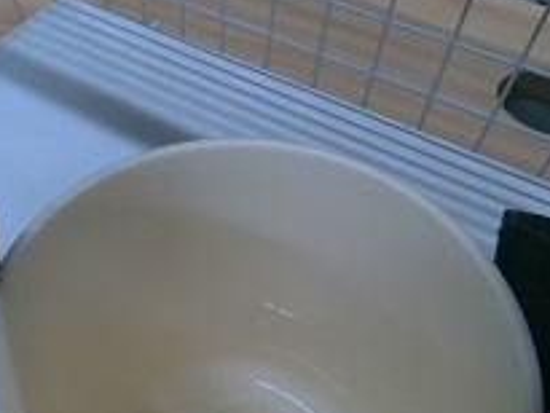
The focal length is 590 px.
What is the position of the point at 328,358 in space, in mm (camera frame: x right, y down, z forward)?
(10, 30, 119)

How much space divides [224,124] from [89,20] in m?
0.11

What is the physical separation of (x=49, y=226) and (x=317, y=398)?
6.5 centimetres

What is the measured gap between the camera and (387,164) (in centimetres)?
24.7

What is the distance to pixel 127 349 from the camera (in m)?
0.11

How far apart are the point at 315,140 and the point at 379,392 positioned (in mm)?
157

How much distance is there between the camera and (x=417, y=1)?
1.176 feet

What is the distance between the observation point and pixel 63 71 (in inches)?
10.72

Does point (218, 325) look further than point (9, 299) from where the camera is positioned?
Yes

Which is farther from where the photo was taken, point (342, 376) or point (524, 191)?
point (524, 191)

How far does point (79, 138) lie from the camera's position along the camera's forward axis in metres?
0.24

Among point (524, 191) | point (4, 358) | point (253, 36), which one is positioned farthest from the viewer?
point (253, 36)

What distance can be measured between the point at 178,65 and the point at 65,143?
71 mm

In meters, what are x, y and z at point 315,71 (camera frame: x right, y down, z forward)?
(0.018, -0.065, 0.284)

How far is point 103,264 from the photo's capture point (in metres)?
0.10

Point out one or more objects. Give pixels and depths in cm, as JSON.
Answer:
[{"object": "cup", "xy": [258, 339], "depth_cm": 12.5}]

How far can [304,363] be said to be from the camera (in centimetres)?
12.2

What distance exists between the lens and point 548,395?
0.09m
